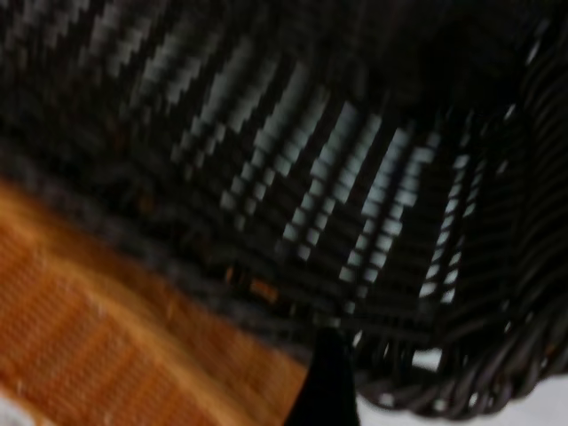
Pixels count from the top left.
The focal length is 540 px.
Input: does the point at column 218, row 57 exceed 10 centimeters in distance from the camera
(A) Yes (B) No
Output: A
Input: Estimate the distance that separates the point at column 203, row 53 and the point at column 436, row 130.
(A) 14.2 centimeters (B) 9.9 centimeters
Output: B
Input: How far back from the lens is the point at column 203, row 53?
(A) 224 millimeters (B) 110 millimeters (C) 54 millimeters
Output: A
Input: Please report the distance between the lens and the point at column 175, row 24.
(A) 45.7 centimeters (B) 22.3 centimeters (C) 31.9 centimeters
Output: B
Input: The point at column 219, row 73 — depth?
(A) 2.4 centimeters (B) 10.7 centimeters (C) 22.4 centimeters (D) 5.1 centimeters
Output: C
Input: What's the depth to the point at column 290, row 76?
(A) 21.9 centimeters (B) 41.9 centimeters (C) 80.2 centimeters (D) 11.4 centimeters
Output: A
